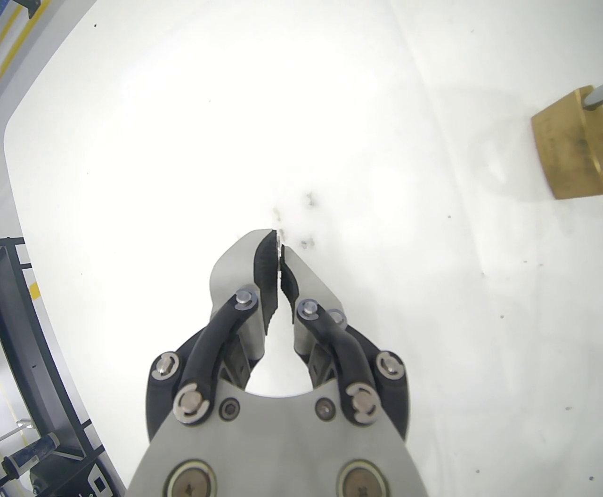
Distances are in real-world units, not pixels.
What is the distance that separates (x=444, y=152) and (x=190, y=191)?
0.551ft

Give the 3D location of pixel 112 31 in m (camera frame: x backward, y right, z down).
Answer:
(-0.182, -0.158, -0.201)

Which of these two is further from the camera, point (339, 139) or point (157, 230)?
point (157, 230)

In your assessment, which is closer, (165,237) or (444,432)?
(444,432)

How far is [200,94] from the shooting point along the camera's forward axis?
0.160m

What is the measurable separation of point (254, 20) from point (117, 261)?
0.223 meters

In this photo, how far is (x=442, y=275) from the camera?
4.94 inches

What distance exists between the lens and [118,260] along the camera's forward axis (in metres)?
0.204

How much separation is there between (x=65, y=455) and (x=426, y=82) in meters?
1.289

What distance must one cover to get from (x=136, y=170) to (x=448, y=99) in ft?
0.739

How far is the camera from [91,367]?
241mm

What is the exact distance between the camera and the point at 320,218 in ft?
0.467

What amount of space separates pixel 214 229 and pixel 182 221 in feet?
0.101

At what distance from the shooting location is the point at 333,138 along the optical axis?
5.31 inches

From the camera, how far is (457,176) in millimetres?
118

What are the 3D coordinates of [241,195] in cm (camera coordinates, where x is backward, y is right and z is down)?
(-15.8, -3.0, -3.9)

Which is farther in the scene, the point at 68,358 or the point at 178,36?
the point at 68,358

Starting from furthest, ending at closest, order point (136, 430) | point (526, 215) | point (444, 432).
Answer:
point (136, 430) → point (444, 432) → point (526, 215)

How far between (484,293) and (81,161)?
0.342m

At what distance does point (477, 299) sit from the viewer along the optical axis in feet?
0.398

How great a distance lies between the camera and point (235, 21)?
0.480 ft

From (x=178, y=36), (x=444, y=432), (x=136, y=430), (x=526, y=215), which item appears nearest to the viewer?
(x=526, y=215)

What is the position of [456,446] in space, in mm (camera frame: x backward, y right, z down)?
(-134, 112, 128)
